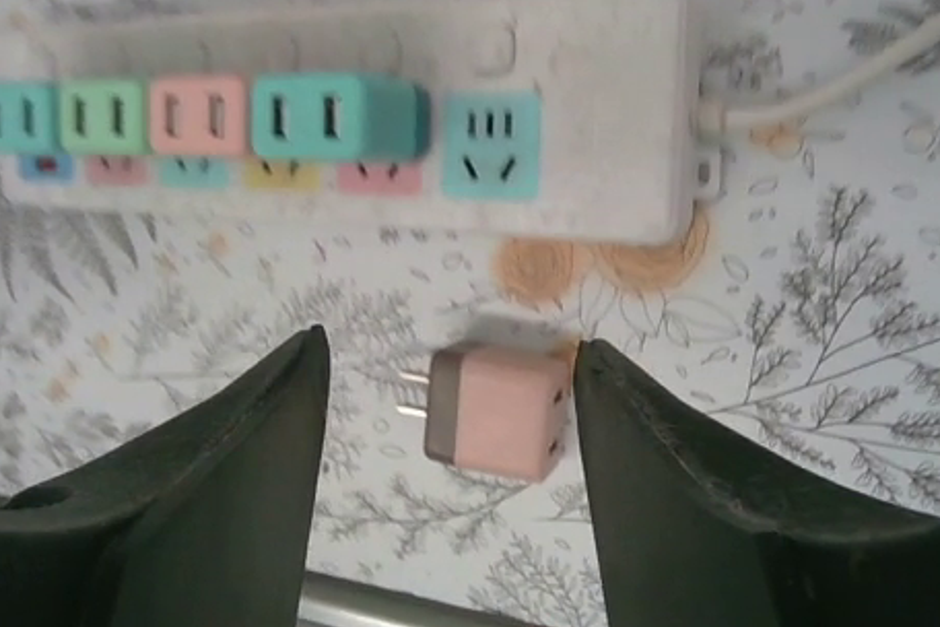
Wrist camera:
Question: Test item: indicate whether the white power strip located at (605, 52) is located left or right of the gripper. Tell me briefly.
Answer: Hmm, right.

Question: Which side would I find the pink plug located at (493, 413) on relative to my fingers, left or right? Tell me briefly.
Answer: From what I can see, right.

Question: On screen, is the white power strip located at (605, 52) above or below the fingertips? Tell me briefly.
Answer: In the photo, the white power strip located at (605, 52) is above the fingertips.

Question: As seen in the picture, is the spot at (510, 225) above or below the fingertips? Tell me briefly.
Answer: In the picture, the spot at (510, 225) is above the fingertips.

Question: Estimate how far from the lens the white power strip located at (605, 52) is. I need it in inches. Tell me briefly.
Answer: About 9.7 inches.

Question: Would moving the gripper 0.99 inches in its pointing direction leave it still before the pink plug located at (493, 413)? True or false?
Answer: True.

